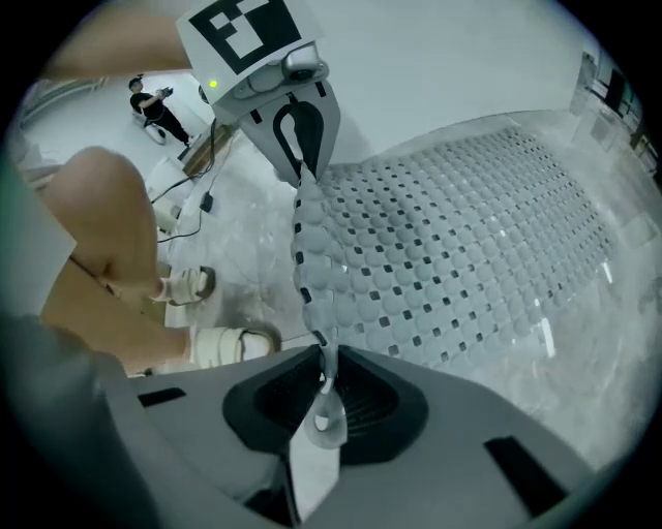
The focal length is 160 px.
Question: In the actual world, the mat at pixel 455,238 is how far from the surface at 375,127 in centimetres? No need to be exact.
Answer: 25 centimeters

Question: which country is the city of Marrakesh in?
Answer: Morocco

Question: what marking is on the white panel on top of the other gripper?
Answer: It has a black and white square fiducial-style marker.

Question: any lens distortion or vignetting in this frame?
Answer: Yes, it's a wide fisheye-style view with dark, vignetted corners.

Question: What's the extra depth of the surface at 269,300 beyond the surface at 439,322 in centimetres? No need to be exact.
Answer: Roughly 15 centimeters farther from the camera.

Question: Give me the depth of the mat at pixel 455,238. Give it in centimetres. No need to be exact.
Answer: 17 centimeters or so.

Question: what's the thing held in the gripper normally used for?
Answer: Preventing slips in a bath or shower

